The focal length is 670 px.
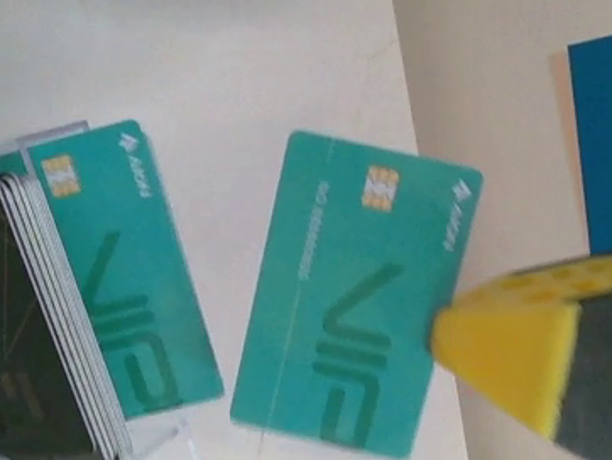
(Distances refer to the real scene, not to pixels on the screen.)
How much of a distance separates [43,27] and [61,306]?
6.66 inches

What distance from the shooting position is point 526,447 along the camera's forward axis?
0.657m

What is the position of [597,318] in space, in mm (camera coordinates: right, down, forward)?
(70, 22, 160)

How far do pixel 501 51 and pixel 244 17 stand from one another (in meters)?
0.280

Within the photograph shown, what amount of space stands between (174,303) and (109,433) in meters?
0.041

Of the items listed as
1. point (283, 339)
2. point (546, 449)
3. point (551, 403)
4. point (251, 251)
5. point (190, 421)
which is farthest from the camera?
point (546, 449)

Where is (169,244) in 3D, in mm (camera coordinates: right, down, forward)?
(-39, 4, 190)

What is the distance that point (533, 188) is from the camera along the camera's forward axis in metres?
0.607

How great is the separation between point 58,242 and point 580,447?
0.143m

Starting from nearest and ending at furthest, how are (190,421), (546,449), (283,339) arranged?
(283,339) → (190,421) → (546,449)

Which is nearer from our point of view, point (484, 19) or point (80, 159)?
point (80, 159)

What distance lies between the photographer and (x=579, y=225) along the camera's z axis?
59.3 centimetres

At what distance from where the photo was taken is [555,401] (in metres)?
0.162

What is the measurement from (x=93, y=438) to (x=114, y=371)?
0.069ft

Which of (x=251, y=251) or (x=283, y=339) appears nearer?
(x=283, y=339)

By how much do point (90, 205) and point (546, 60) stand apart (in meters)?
0.498

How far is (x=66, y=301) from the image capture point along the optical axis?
174mm

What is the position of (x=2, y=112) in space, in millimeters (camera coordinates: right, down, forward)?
(-125, -48, 273)

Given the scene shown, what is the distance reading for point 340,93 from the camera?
503 millimetres

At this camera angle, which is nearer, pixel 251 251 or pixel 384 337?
pixel 384 337

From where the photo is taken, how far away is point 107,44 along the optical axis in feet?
1.057

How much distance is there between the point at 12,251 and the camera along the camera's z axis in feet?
0.555

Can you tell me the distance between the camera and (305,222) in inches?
7.18
